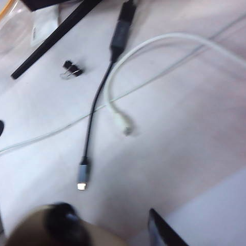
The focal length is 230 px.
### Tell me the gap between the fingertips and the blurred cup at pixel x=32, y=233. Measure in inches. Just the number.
3.3

